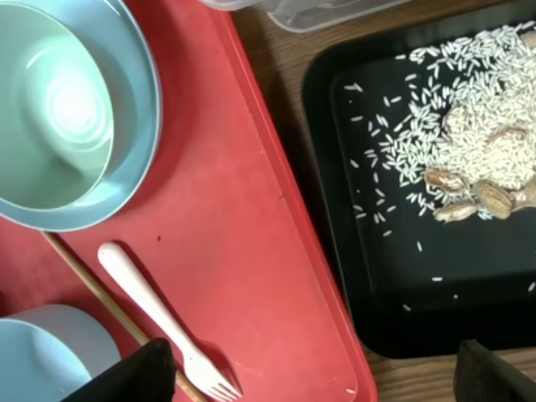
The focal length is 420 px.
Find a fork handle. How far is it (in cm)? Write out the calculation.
Pixel: (113, 258)
Edges: (101, 245), (194, 353)
Span in the image = √((194 − 101)² + (353 − 245)²) = 143 px
Physical span ≈ 10.7 cm
Distance from the camera = focal length × physical span / span in the image = 420 × 10.7 / 143 = 31.4 cm
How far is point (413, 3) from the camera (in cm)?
23.8
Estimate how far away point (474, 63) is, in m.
0.239
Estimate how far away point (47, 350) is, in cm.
35.6
